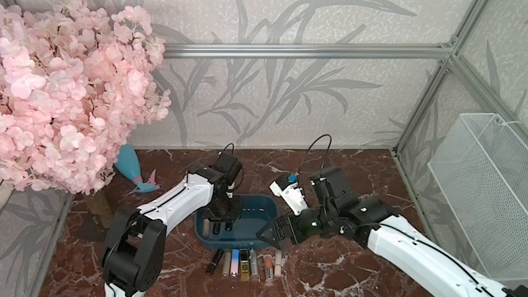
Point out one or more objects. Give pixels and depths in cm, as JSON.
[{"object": "gold black lipstick tube", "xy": [244, 253], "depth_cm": 95.1}, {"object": "silver grey lipstick tube", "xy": [253, 256], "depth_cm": 94.4}, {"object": "pink cherry blossom tree crown", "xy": [57, 119], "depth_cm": 64.9}, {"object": "beige slim lipstick tube", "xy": [226, 263], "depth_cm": 93.7}, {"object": "blue pink lipstick tube", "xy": [235, 253], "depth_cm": 94.8}, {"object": "brown artificial tree trunk", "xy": [97, 203], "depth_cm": 91.9}]
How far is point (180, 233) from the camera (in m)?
1.01
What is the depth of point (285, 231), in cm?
70.2
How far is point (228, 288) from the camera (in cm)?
90.7
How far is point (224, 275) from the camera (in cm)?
91.9
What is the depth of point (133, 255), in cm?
56.6
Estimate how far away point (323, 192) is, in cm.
64.3
